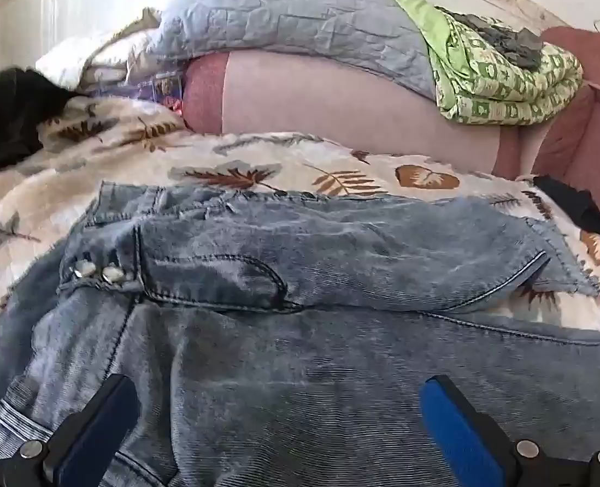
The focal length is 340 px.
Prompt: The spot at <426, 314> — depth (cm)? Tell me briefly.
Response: 22.2 centimeters or so.

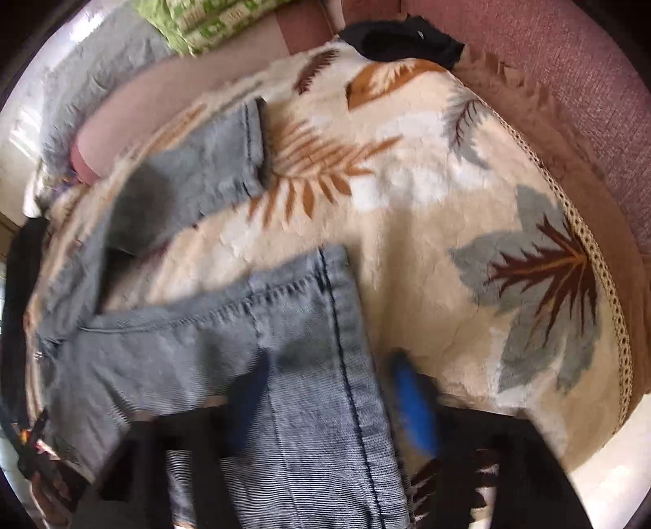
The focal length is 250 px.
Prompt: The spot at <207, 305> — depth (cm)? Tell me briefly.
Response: 16.1 centimeters or so.

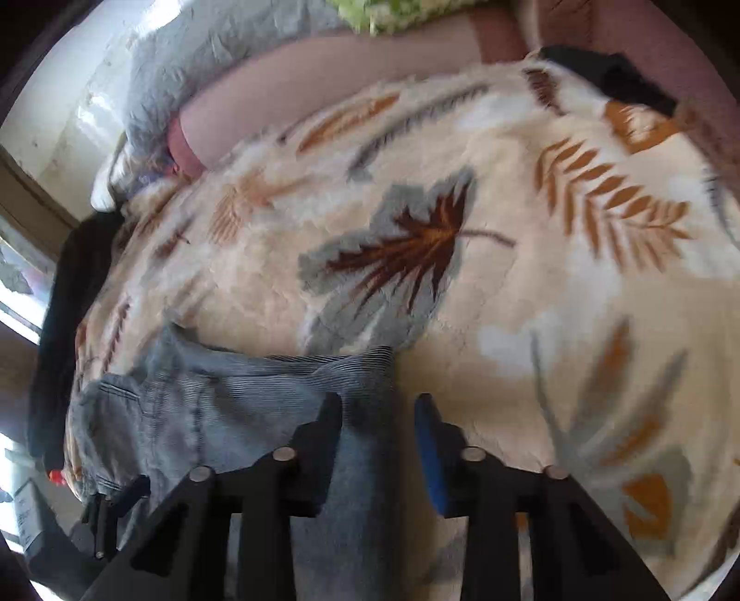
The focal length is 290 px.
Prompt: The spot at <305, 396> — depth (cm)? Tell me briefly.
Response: 14.1 centimeters or so.

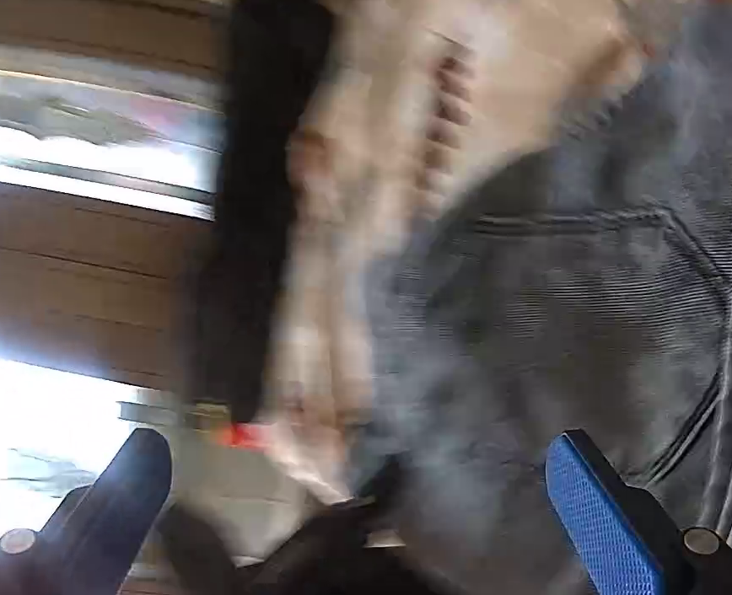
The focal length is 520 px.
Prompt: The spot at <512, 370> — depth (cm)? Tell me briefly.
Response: 21.0 centimeters or so.

